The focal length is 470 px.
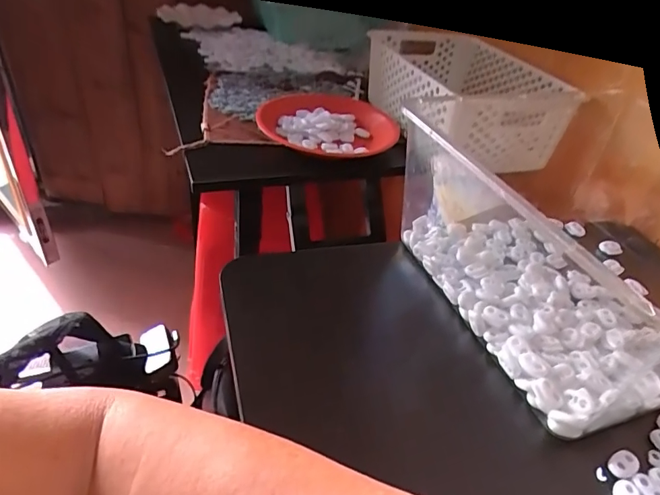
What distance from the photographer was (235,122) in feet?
2.214

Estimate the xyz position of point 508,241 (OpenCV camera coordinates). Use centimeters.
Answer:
(19.4, -0.7, 51.0)

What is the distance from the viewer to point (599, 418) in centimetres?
32.2

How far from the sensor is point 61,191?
66.90 inches

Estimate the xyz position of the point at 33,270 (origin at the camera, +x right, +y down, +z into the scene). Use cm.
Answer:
(-97.5, 7.4, 154.4)

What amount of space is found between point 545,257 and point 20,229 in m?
1.579

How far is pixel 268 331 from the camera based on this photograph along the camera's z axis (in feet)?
1.582

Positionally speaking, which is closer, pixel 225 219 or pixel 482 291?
pixel 482 291

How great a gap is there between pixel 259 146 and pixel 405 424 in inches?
15.67

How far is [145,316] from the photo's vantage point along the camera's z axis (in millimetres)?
1492

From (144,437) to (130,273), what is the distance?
1362mm

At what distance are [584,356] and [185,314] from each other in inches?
50.70

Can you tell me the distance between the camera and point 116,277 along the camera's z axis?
150.9 centimetres

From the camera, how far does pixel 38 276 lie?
156.4 centimetres

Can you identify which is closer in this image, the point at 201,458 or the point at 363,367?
the point at 201,458

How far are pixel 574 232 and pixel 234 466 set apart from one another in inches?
18.62

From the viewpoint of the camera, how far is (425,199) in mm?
500

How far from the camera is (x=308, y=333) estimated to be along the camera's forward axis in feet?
1.601

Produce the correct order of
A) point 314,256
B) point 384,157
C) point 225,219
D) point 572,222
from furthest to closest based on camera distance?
point 225,219, point 384,157, point 572,222, point 314,256

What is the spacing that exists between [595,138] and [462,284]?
290mm

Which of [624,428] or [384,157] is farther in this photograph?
[384,157]

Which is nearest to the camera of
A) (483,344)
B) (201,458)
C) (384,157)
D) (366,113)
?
(201,458)

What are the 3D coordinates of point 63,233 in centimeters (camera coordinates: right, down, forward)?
(-85.1, -4.6, 150.0)
